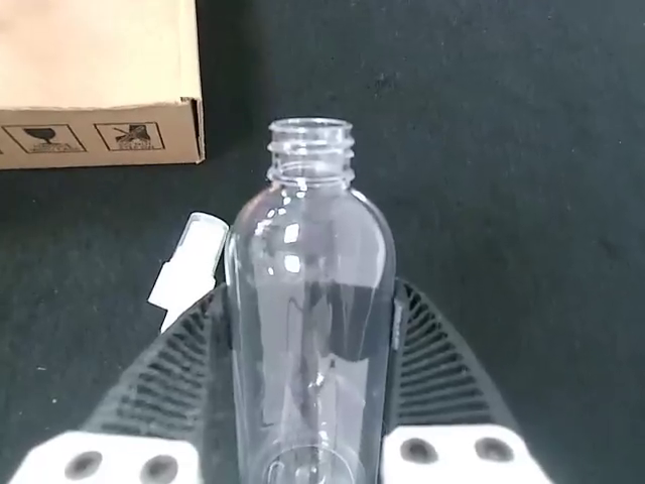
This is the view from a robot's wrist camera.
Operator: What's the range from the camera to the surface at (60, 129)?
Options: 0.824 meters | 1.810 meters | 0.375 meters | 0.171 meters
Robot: 0.171 meters
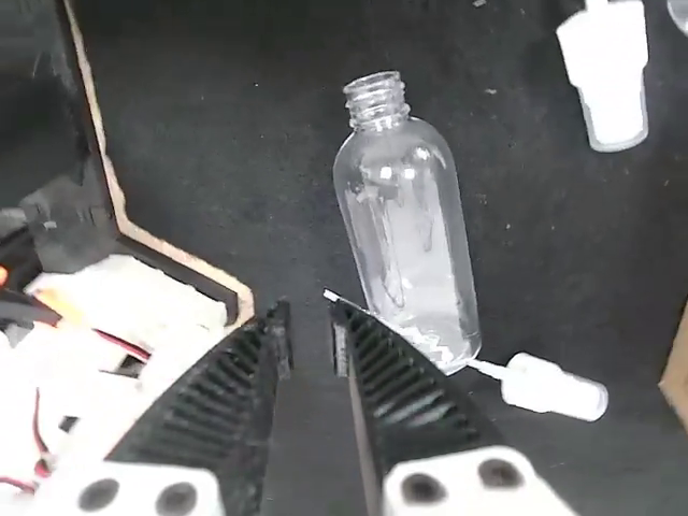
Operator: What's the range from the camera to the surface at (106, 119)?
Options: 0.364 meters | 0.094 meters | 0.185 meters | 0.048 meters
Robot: 0.185 meters
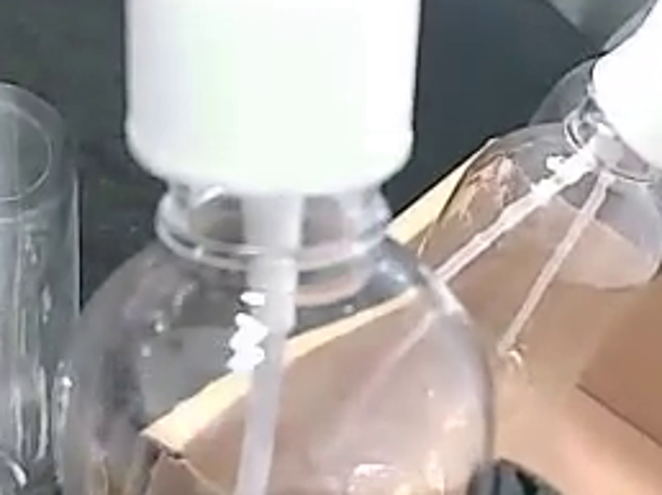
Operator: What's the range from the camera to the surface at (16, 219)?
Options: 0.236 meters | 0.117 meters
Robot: 0.236 meters
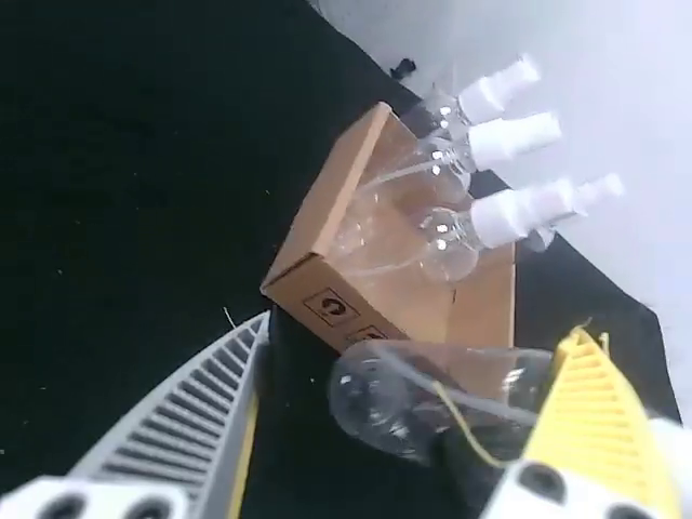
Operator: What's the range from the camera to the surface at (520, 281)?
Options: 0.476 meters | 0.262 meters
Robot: 0.476 meters
